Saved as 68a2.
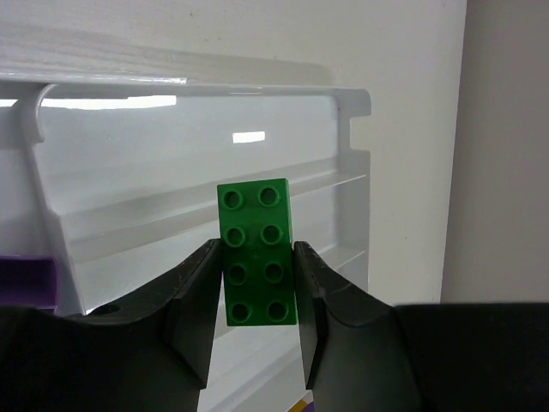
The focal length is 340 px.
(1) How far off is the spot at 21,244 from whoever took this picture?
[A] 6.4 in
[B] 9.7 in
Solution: A
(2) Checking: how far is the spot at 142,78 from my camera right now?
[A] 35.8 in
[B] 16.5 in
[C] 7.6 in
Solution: C
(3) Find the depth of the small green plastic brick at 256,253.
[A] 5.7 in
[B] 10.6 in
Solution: A
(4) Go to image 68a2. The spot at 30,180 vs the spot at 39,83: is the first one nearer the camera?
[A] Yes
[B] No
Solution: B
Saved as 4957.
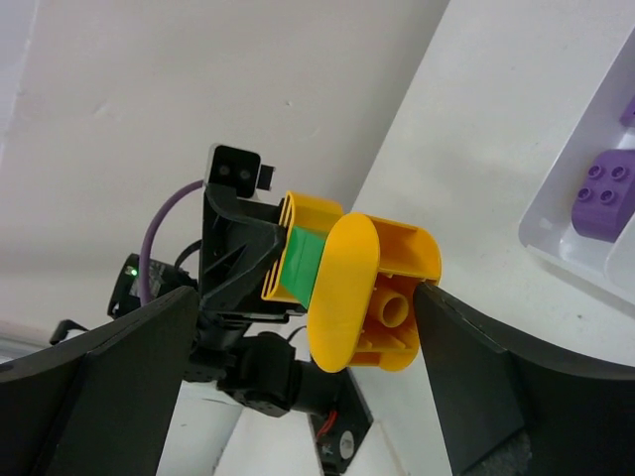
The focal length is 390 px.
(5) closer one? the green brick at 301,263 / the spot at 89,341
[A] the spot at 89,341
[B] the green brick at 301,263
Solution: A
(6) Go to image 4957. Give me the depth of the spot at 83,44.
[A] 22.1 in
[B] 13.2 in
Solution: A
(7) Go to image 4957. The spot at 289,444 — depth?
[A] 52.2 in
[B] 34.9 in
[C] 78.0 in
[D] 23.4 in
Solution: D
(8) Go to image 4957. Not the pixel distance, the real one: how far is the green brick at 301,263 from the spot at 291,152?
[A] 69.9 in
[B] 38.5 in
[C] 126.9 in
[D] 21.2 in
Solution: D
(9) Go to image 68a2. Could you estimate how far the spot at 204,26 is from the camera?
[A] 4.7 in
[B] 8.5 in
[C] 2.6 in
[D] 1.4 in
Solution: B
